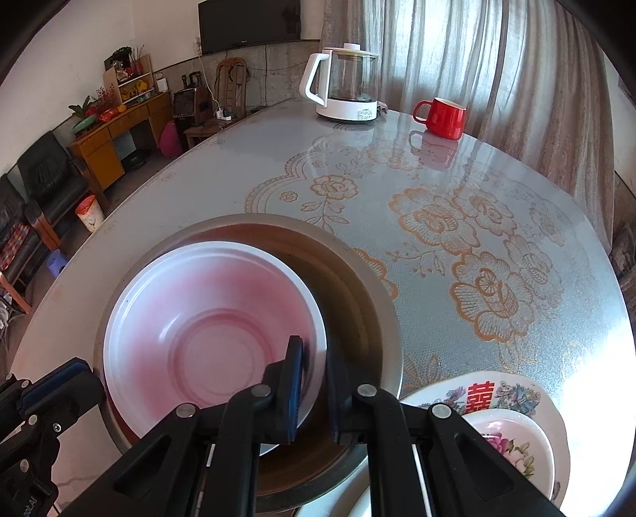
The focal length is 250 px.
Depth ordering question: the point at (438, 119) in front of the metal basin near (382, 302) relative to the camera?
No

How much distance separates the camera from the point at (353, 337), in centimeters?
Approximately 12.9 centimeters

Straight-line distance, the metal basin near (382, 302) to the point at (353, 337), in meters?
Approximately 0.024 meters

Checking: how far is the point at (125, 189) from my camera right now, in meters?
Approximately 1.708 meters

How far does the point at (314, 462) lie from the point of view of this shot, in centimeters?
Approximately 8.3 centimeters

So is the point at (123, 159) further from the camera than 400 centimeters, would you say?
No

